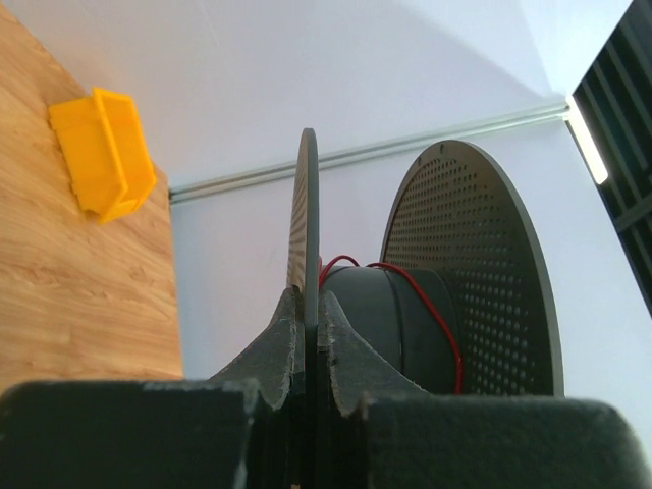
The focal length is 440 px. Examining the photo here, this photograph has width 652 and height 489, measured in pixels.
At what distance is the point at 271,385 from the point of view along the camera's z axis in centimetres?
7.4

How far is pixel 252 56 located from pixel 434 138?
501mm

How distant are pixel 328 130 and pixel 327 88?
142 millimetres

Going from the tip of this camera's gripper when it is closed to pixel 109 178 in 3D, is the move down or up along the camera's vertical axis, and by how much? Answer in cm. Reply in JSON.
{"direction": "up", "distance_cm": 11.0}

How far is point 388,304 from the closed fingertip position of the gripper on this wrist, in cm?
4.8

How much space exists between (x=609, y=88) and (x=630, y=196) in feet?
2.17

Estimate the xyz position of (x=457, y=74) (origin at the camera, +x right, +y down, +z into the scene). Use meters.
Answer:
(0.260, -0.335, 0.874)

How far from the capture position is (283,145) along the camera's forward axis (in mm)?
981

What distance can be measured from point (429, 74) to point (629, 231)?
2.46 m

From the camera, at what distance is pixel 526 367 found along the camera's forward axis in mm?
131

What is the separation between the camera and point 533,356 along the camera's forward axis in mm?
129

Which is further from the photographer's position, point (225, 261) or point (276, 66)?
point (225, 261)

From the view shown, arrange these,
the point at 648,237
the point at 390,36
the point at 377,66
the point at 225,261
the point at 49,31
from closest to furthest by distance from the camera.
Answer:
1. the point at 49,31
2. the point at 390,36
3. the point at 377,66
4. the point at 225,261
5. the point at 648,237

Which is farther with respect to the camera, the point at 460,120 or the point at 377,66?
the point at 460,120

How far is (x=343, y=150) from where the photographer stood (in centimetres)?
104.2

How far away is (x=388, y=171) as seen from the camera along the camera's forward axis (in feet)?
3.43

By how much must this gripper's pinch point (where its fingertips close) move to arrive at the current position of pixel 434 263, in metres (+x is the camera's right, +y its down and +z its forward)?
(0.054, -0.010, 0.053)

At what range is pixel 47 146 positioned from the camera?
1.878ft

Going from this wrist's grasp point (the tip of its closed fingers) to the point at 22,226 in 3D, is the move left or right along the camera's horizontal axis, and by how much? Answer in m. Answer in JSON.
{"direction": "left", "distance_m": 0.344}

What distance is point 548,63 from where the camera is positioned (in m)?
0.89

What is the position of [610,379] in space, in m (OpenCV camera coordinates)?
(0.555, 0.263, 0.862)

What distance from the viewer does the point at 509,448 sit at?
3.3cm

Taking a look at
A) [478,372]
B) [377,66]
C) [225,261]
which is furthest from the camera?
[225,261]

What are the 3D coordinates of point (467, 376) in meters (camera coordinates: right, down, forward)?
(0.052, 0.049, 0.164)

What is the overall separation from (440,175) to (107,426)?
0.19 meters

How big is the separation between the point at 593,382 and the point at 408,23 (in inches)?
29.69

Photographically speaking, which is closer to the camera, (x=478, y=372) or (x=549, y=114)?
(x=478, y=372)
